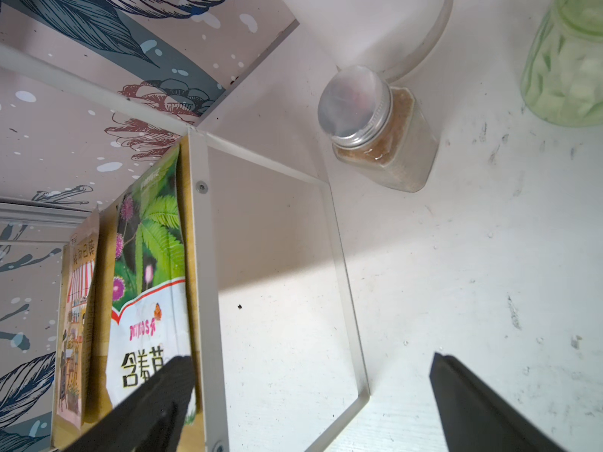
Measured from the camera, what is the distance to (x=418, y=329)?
0.216 m

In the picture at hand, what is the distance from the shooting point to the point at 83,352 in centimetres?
22.0

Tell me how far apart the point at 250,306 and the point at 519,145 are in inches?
12.80

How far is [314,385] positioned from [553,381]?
201mm

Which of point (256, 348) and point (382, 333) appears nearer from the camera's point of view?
point (382, 333)

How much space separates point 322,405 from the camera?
267 millimetres

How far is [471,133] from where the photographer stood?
8.03 inches

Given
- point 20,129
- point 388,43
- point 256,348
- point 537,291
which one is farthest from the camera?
point 20,129

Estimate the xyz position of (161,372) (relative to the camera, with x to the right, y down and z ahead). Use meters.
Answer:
(-0.046, 0.045, 0.085)

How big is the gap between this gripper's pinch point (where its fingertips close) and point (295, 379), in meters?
0.226

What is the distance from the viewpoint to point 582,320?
15.7cm

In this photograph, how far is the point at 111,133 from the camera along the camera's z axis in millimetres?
535

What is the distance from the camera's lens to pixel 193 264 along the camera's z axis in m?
0.143

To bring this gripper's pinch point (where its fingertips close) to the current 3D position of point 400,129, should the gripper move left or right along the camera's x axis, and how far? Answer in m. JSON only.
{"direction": "right", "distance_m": 0.056}

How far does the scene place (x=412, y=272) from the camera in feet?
0.733

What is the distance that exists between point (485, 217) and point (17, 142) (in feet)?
2.576

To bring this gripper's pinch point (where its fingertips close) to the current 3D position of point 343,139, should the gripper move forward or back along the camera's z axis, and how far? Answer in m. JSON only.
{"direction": "forward", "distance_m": 0.053}

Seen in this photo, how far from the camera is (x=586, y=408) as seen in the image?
0.502 ft

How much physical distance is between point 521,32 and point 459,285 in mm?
190

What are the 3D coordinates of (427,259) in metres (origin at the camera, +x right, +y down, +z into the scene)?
(0.110, 0.027, 0.216)

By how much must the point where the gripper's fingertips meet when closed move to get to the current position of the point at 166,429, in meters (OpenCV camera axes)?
(-0.048, 0.012, -0.011)

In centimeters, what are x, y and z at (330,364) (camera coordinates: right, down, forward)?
(3.1, 13.4, 26.5)

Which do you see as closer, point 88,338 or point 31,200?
point 88,338

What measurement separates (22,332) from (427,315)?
90.6 centimetres

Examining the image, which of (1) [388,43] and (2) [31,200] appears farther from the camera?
(2) [31,200]

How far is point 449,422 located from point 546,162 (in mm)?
187

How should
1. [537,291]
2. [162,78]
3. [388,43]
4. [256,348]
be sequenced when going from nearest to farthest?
[537,291] < [388,43] < [256,348] < [162,78]
